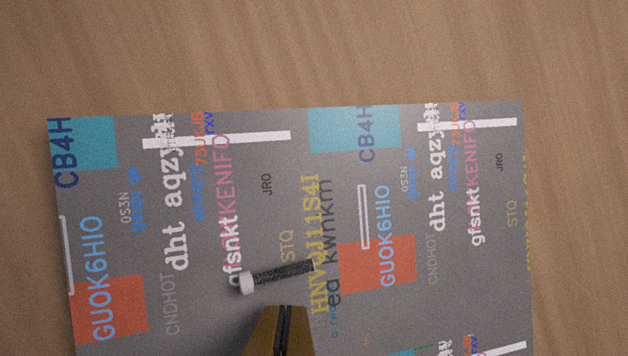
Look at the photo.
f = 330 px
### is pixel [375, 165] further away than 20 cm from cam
no

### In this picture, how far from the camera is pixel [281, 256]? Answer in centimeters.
12

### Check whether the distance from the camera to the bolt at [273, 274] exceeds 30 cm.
no

